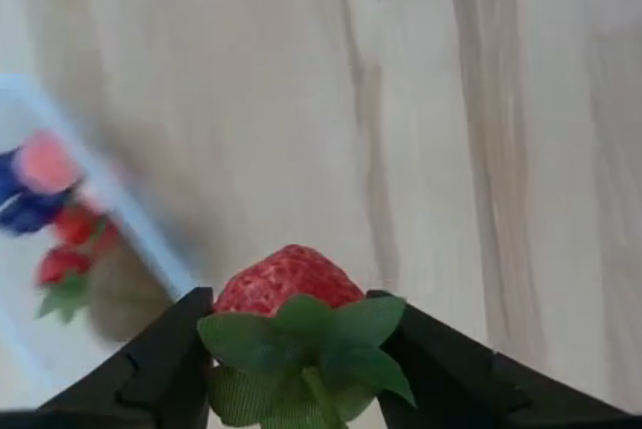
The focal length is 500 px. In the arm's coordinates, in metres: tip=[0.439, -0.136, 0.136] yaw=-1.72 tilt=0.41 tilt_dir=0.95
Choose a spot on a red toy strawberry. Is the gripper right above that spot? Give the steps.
Red toy strawberry: pixel (285, 275)
Where the gripper would land: (298, 316)
Gap right in the picture: about 0.001 m
Gap up in the picture: about 0.012 m
Picture right, in the arm's axes = (cos(yaw), sin(yaw)) = (cos(-1.72), sin(-1.72)) = (-0.149, -0.989)
Picture up, in the arm's axes = (-sin(yaw), cos(yaw)) = (0.989, -0.149)
Move = gap right * picture right + gap up * picture up = 0.001 * (-0.149, -0.989) + 0.012 * (0.989, -0.149) = (0.012, -0.003) m
New position = tip + move = (0.439, -0.136) + (0.012, -0.003) = (0.451, -0.139) m
Distance to move = sqrt(0.012^2 + (-0.003)^2) = 0.012 m
Lined up (within 0.02 m)? 0.012 < 0.02, so yes
